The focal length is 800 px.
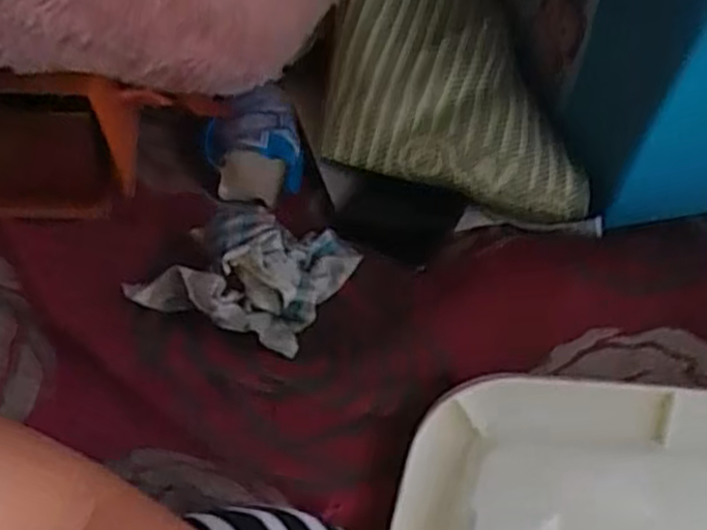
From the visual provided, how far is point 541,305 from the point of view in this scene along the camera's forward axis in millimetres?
519

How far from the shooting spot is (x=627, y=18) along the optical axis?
22.81 inches

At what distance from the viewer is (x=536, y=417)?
50.9 cm

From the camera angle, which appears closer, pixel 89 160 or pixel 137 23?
pixel 137 23

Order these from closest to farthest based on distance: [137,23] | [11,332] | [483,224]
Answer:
[137,23]
[11,332]
[483,224]

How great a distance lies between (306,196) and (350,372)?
0.16 meters

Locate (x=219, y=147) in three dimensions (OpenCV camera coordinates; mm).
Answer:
(-97, -86, 580)

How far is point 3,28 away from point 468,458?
1.226ft

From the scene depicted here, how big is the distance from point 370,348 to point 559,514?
0.517ft

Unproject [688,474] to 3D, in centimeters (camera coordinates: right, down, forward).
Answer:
(21.0, 13.1, 50.7)

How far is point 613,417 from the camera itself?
0.50 meters

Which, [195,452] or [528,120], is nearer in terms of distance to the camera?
[195,452]

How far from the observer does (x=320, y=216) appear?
0.59m

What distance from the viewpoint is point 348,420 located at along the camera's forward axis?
496 millimetres

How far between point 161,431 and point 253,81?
0.25m

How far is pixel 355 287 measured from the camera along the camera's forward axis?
523 mm

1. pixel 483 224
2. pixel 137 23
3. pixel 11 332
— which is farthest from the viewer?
pixel 483 224

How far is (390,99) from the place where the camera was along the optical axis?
61.2cm

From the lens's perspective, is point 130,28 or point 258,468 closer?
point 130,28

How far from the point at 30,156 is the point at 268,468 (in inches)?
9.98

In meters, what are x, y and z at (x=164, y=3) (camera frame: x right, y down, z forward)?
(-0.102, -0.141, 0.427)

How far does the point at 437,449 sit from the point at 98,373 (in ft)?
0.71

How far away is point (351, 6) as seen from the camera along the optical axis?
2.312ft
